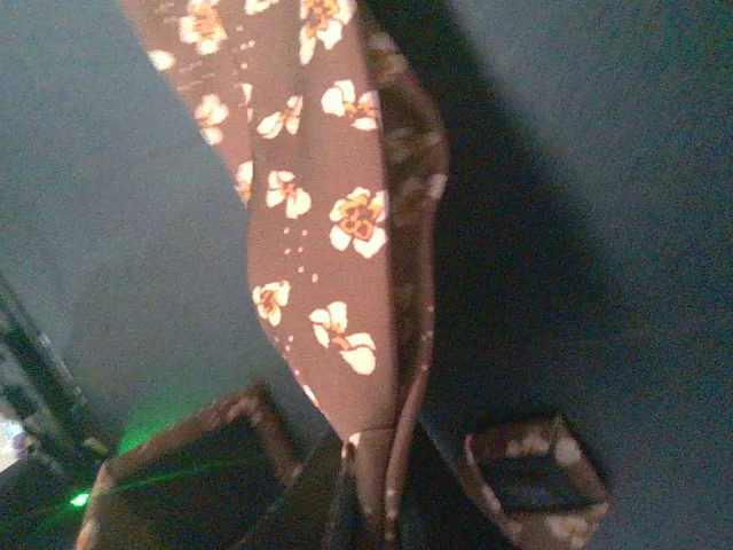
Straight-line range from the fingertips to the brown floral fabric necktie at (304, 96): 0.068 meters.
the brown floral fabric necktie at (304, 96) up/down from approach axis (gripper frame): Up: 0.066 meters.
